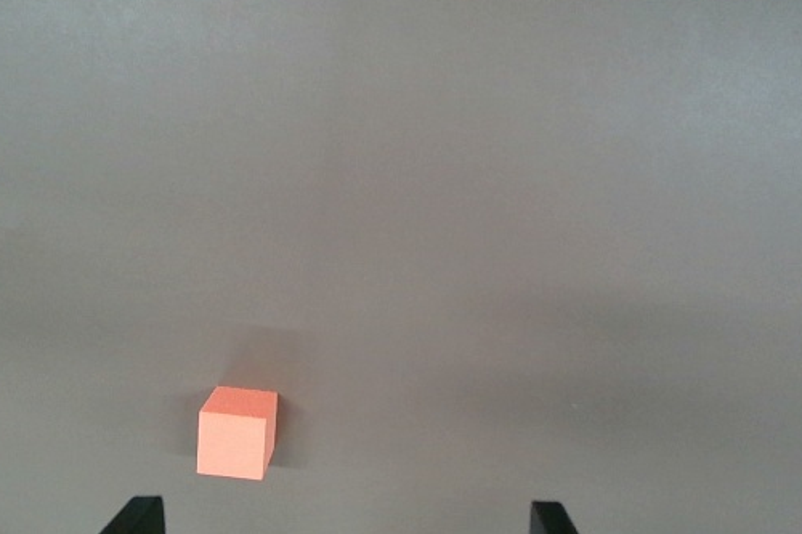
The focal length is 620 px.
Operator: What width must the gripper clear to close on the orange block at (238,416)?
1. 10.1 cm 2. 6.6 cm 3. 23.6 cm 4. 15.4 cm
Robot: 2.
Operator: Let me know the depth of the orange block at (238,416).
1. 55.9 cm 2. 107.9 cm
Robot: 1.
